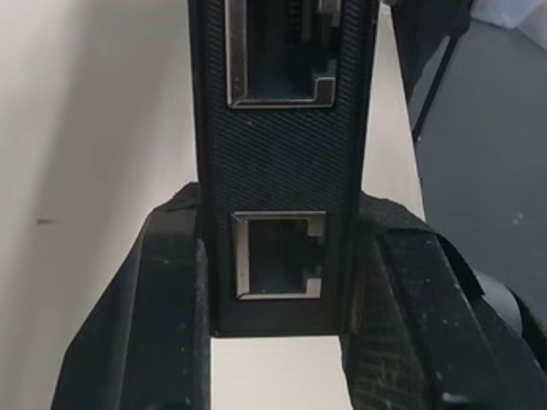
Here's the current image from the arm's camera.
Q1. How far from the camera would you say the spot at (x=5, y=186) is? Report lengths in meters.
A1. About 0.212 m from the camera.

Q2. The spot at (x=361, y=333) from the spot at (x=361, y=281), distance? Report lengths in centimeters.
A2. Just about 0.6 cm.

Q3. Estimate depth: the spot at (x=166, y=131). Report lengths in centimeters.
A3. Approximately 26.2 cm.

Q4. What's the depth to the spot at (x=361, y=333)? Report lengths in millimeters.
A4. The depth is 80 mm.

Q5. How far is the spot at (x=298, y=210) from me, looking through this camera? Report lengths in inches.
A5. I'd say 3.2 in.

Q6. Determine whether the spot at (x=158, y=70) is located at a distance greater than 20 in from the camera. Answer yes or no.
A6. no

